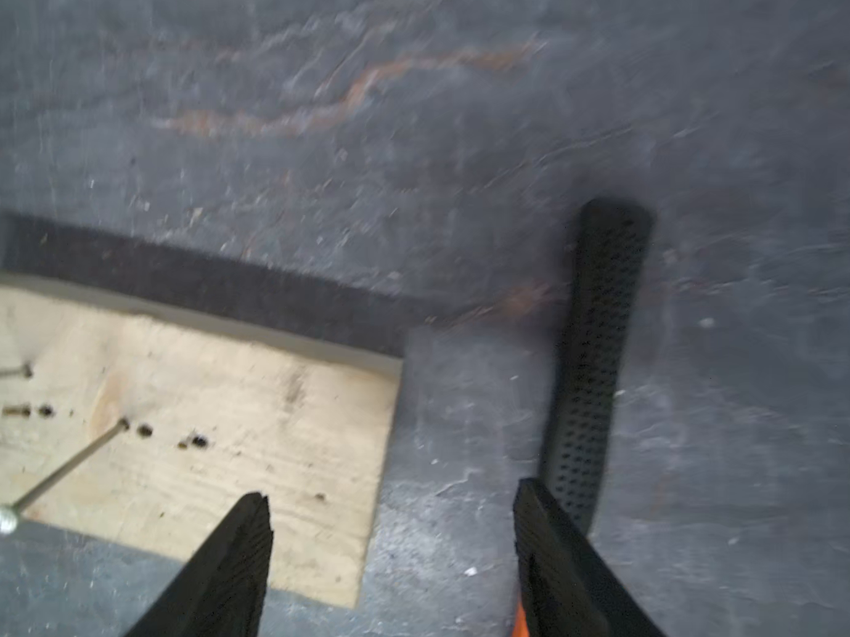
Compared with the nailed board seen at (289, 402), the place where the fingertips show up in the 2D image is lower.
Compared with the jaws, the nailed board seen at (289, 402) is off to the left.
